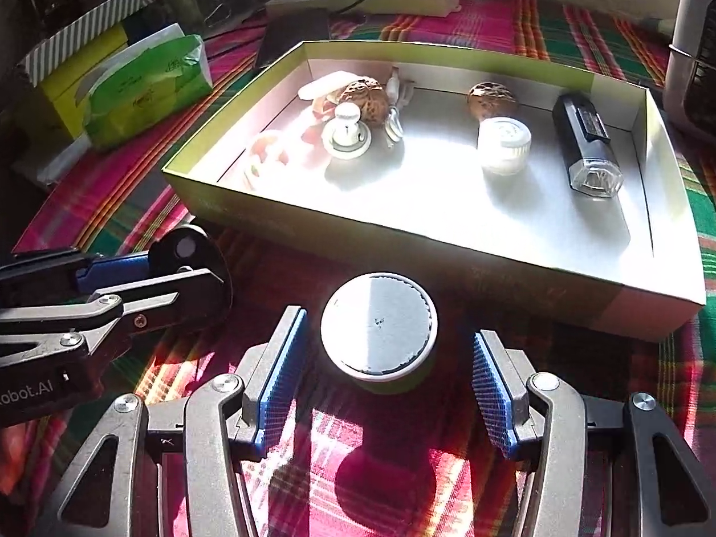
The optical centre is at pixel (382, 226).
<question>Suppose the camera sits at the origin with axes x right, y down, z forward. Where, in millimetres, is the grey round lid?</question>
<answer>(-1, 28, 100)</answer>
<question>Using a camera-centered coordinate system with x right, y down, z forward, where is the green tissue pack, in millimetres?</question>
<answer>(-187, -131, 245)</answer>
